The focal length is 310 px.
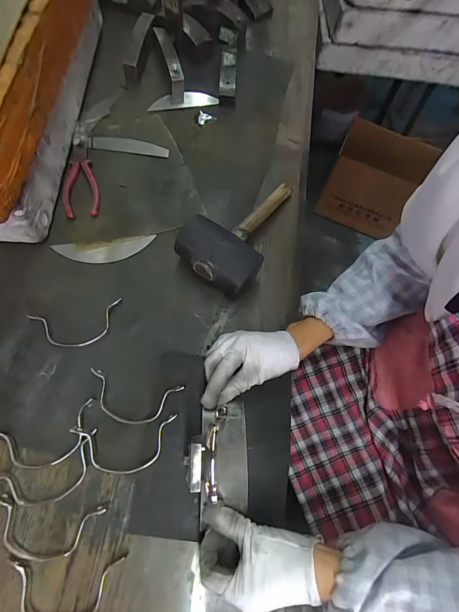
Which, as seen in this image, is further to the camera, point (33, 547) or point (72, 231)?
point (72, 231)

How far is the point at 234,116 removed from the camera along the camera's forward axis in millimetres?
600

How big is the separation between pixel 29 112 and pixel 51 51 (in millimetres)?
117

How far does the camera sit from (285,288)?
0.482 meters

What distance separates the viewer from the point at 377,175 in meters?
1.178

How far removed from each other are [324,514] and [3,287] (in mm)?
546

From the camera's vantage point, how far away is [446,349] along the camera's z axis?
28.9 centimetres

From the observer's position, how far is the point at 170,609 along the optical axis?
1.092 ft

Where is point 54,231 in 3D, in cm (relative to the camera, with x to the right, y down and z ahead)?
(-26.4, -11.3, 47.1)

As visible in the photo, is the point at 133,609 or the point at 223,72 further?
the point at 223,72

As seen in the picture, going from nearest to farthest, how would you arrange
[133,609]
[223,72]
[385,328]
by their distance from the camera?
[133,609]
[385,328]
[223,72]

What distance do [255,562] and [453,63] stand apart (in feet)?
4.588

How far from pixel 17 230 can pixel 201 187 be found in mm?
278

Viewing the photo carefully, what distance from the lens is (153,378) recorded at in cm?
41.0

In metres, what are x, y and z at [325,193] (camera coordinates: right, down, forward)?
(0.399, -0.466, 1.292)

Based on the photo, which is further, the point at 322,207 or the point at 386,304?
the point at 322,207

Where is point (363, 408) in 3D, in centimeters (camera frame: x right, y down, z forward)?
(19.4, 14.9, 45.4)

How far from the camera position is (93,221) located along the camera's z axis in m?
0.487

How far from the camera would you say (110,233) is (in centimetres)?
48.4

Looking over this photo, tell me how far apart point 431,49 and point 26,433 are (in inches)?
54.78

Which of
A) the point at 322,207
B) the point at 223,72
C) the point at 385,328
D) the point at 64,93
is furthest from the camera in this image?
the point at 322,207

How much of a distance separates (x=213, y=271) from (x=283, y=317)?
124mm

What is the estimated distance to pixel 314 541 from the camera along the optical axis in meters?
0.306
